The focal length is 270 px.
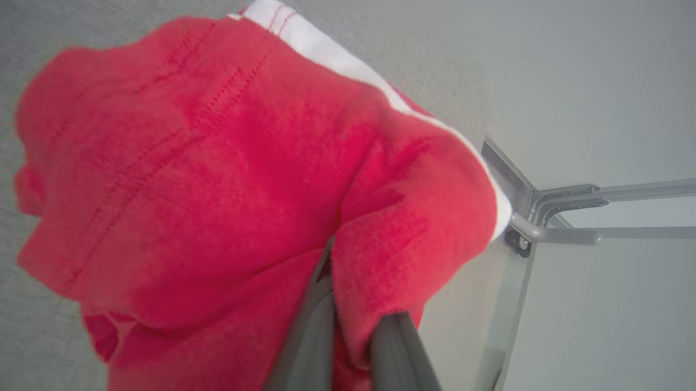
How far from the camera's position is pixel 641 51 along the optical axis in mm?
385

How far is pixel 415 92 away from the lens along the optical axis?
0.259 meters

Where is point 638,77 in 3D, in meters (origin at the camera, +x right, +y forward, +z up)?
(0.478, 0.415, 0.232)

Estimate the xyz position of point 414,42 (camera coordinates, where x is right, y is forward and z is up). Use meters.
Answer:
(0.066, 0.268, 0.178)

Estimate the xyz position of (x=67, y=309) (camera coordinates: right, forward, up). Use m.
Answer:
(-0.133, 0.121, -0.043)

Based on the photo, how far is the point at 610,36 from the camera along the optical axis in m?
0.390

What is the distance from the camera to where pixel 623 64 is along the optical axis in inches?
16.21

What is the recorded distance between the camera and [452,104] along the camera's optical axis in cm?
28.9

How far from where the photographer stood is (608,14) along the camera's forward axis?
1.209 ft

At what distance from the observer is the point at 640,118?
46.4 cm

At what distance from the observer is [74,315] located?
4.77 inches

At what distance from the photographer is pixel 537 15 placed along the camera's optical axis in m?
0.405
